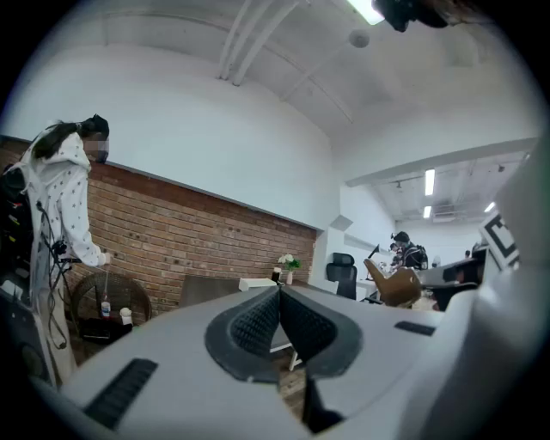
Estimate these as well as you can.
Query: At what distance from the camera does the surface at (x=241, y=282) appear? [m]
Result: 0.868 m
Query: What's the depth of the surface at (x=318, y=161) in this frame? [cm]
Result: 171.8 cm
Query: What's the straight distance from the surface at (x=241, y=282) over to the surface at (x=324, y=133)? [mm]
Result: 2515 mm
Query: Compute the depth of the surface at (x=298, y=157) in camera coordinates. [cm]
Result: 149.2 cm
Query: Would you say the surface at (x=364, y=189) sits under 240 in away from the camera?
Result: yep
